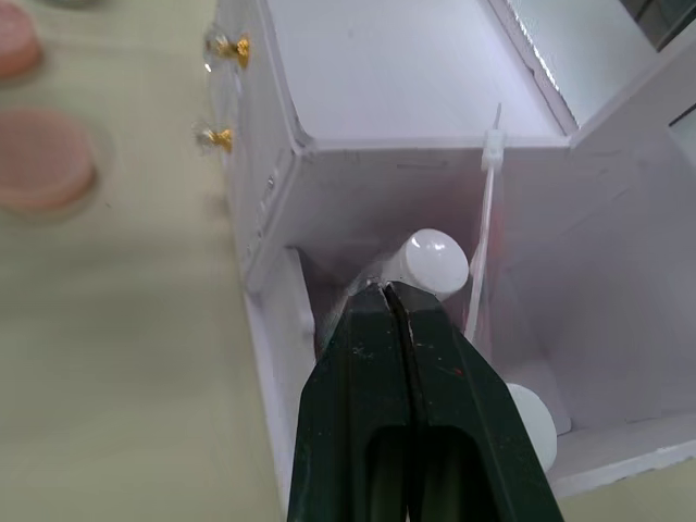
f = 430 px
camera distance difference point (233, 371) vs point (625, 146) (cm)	3.4
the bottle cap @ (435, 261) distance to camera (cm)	13.2
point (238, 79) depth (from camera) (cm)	19.2
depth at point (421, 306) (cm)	7.8
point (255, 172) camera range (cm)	17.8
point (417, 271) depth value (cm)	13.1
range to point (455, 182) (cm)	16.3
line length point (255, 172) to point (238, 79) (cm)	4.8
